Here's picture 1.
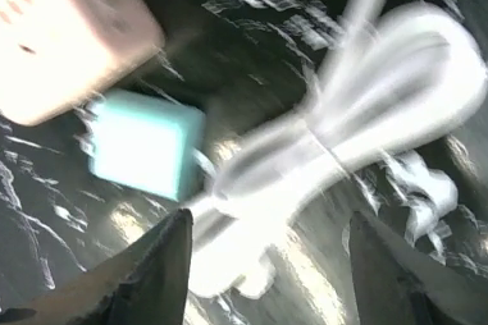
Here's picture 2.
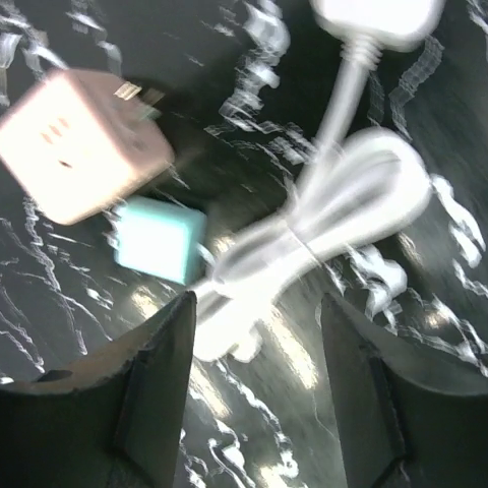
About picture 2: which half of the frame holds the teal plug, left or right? left
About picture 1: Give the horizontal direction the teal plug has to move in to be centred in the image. right
